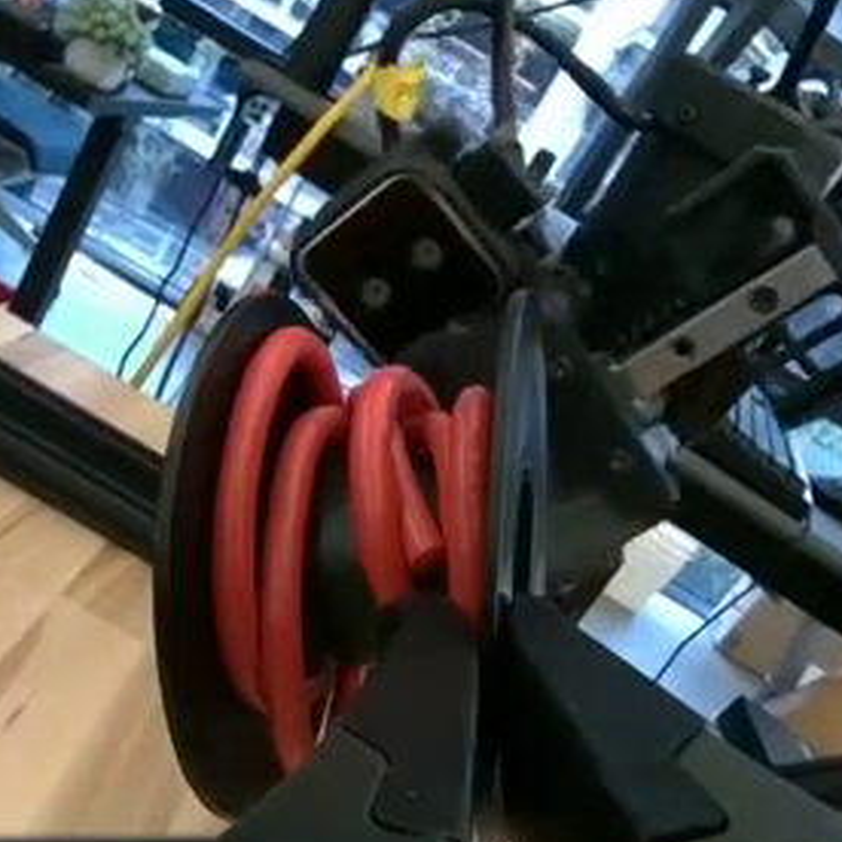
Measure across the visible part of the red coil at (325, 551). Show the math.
Real size: about 2.9 cm
Edges: (213, 547), (482, 557)
Size in the image = sqrt((482 - 213)^2 + (557 - 547)^2) = 269 px
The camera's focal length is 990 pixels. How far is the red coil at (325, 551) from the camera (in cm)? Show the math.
Distance = focal length * real size / size in the image = 990 * 2.9 / 269 = 10.7 cm
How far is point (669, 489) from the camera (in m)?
0.215
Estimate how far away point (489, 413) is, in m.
0.110
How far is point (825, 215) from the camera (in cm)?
20.7
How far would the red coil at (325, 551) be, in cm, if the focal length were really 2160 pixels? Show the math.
Distance = focal length * real size / size in the image = 2160 * 2.9 / 269 = 23.3 cm
